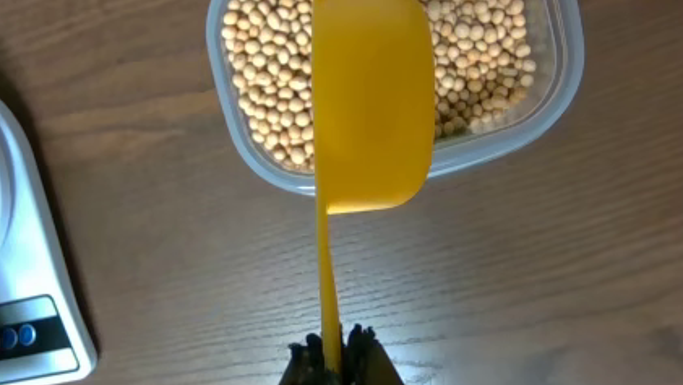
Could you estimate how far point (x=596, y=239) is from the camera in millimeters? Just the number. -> 301
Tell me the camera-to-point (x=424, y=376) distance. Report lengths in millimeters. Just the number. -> 322
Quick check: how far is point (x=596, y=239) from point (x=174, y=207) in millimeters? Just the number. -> 252
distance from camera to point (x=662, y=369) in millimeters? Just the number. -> 304
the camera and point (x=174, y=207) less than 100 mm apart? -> no
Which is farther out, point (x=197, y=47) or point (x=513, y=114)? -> point (x=197, y=47)
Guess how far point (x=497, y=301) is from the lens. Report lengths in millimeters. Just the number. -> 311
